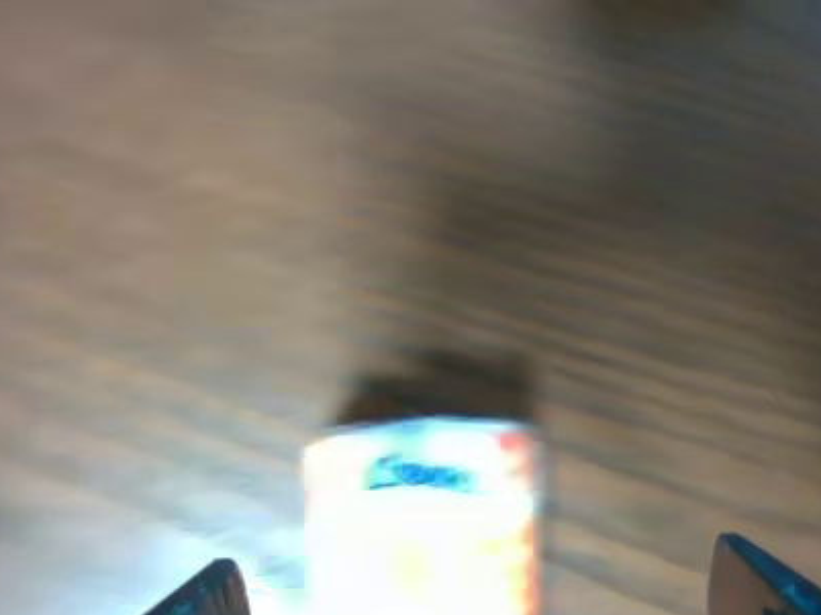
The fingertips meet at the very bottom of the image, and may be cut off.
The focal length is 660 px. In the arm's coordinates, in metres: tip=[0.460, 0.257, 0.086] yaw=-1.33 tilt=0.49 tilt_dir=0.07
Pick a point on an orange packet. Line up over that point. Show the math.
Orange packet: at (419, 483)
Going straight down, the gripper lands at: (439, 530)
Gap right in the picture ≈ -0.006 m
Gap up in the picture ≈ 0.011 m
Picture right, in the arm's axes = (cos(yaw), sin(yaw)) = (cos(-1.33), sin(-1.33)) = (0.238, -0.971)
Picture up, in the arm's axes = (-sin(yaw), cos(yaw)) = (0.971, 0.238)
Move = gap right * picture right + gap up * picture up = -0.006 * (0.238, -0.971) + 0.011 * (0.971, 0.238) = (0.009, 0.008) m
New position = tip + move = (0.460, 0.257) + (0.009, 0.008) = (0.469, 0.265) m
Distance to move = sqrt(0.009^2 + 0.008^2) = 0.012 m
Already lined up (within 0.02 m)? 0.012 < 0.02, so yes
